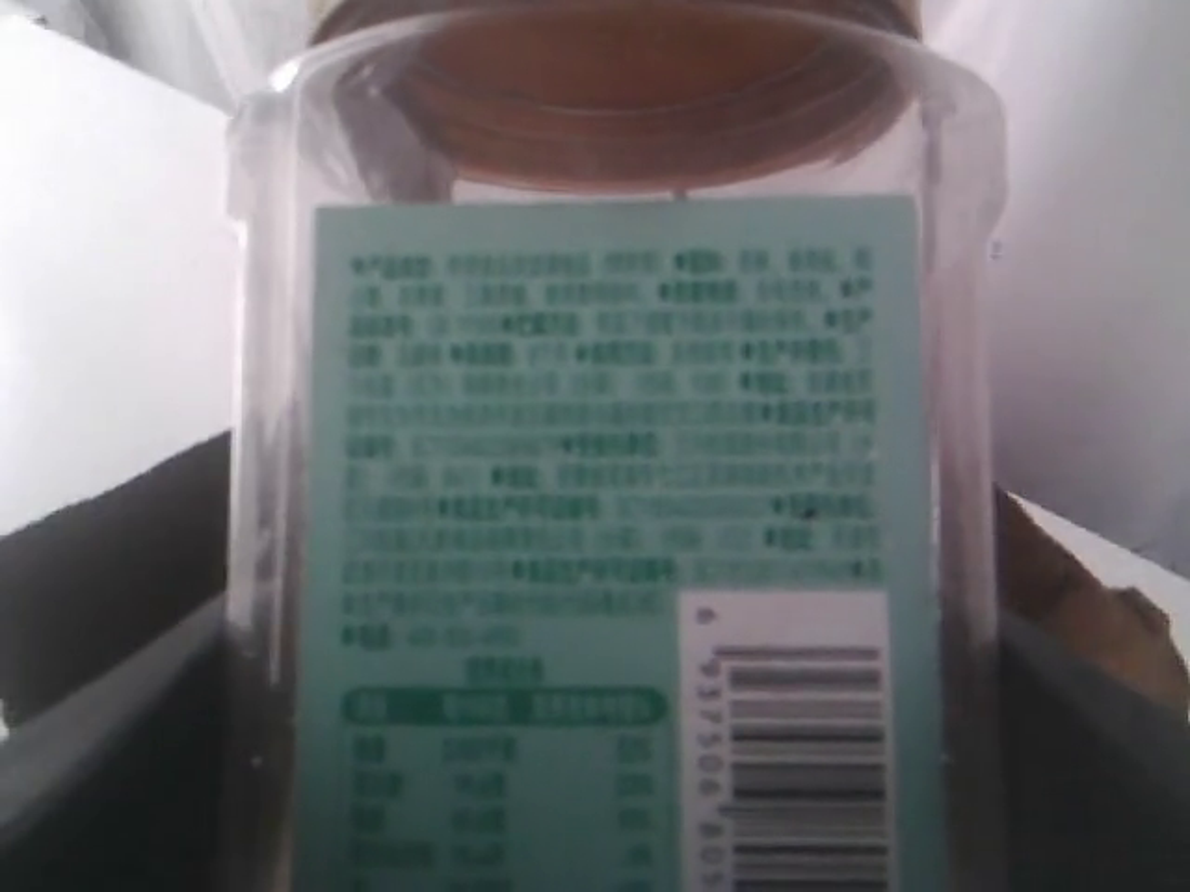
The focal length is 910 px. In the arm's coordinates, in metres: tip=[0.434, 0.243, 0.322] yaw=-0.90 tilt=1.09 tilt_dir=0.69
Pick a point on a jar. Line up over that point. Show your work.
Jar: at (614, 372)
Where the gripper would land: (588, 649)
Gap right in the picture ≈ 0.003 m
Gap up in the picture ≈ -0.006 m, ignoring height (the point only appears above the landing spot because of the viewpoint)
Picture right, in the arm's axes = (cos(yaw), sin(yaw)) = (cos(-0.90), sin(-0.90)) = (0.622, -0.783)
Picture up, in the arm's axes = (-sin(yaw), cos(yaw)) = (0.783, 0.622)
Move = gap right × picture right + gap up × picture up = 0.003 × (0.622, -0.783) + (-0.006) × (0.783, 0.622) = (-0.003, -0.006) m
New position = tip + move = (0.434, 0.243) + (-0.003, -0.006) = (0.431, 0.237) m
Distance to move = √((-0.003)² + (-0.006)²) = 0.007 m
Lined up already (within 0.02 m)? 0.007 < 0.02, so yes
